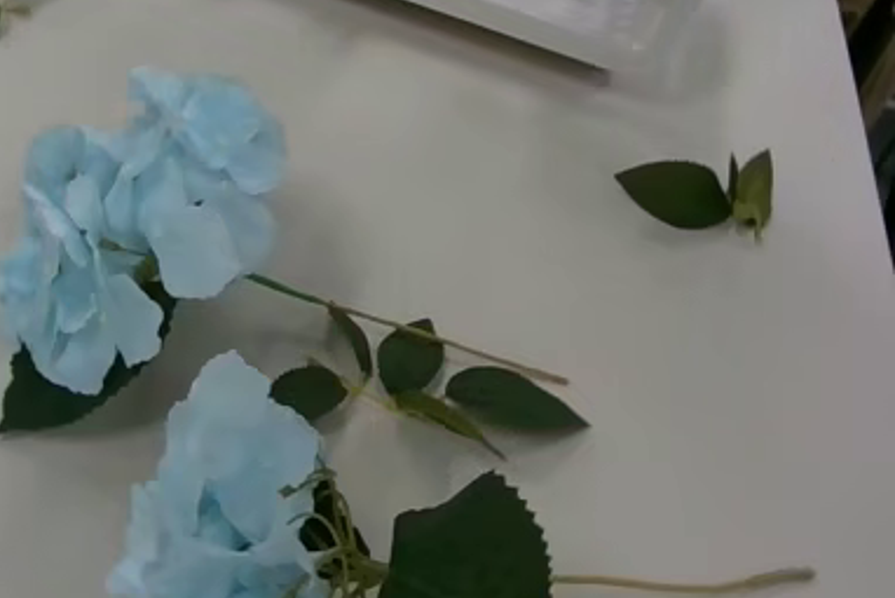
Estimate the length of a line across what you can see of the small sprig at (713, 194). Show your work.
Actual size ~ 9.6 cm
Edges: (629, 194), (771, 194)
Apparent size = 771 - 629 = 142 px
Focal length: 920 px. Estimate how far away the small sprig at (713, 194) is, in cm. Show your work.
Distance from the camera = focal length * actual size / apparent size = 920 * 9.6 / 142 = 62.2 cm
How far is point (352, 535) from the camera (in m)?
0.331
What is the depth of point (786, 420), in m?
0.487
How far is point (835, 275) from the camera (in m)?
0.582
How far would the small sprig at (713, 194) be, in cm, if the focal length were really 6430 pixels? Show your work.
Distance from the camera = focal length * actual size / apparent size = 6430 * 9.6 / 142 = 434.7 cm
